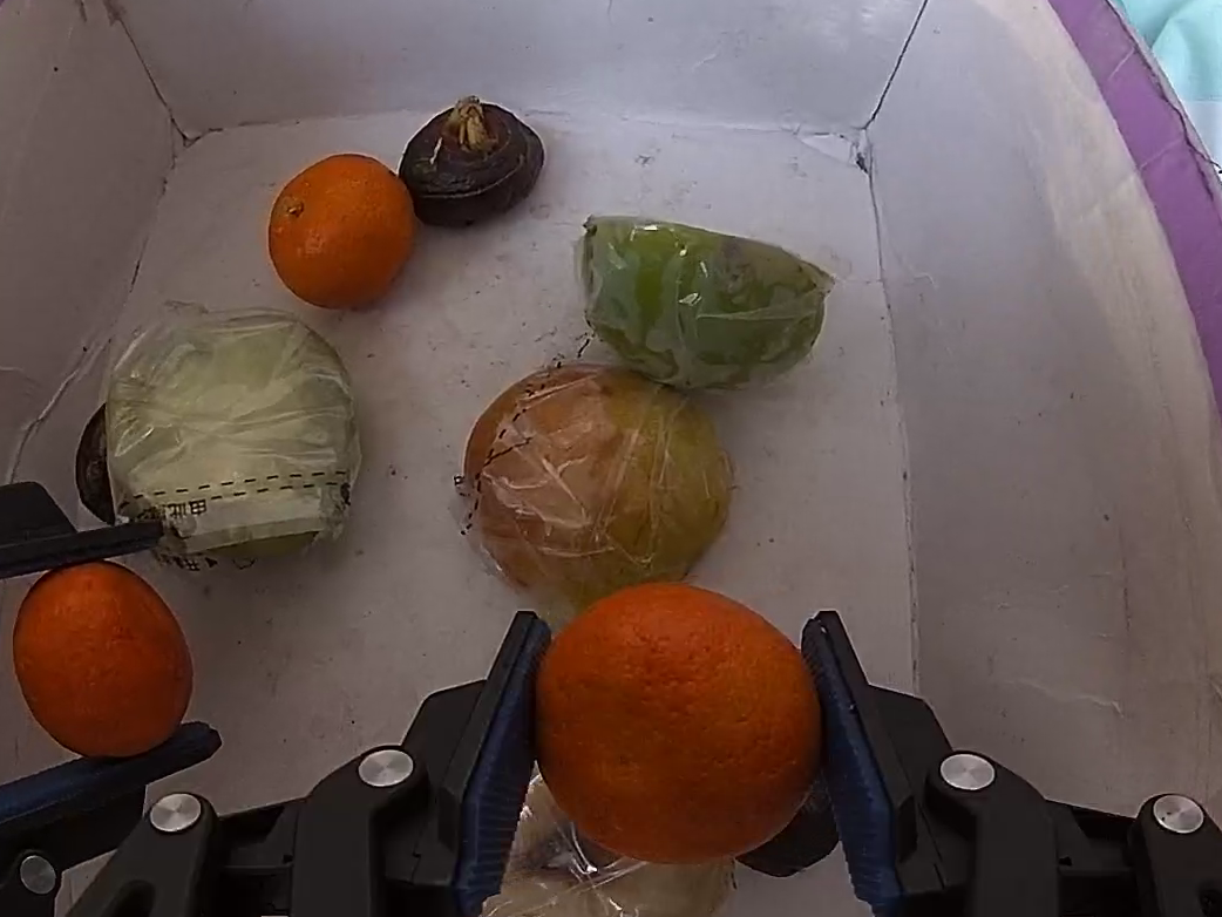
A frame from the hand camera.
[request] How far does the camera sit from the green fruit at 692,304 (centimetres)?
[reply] approx. 14.0 centimetres
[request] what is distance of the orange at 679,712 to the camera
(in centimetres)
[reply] approx. 8.9 centimetres
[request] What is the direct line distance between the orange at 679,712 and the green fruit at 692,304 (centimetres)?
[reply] approx. 8.1 centimetres
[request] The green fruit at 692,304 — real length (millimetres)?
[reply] approx. 52 millimetres
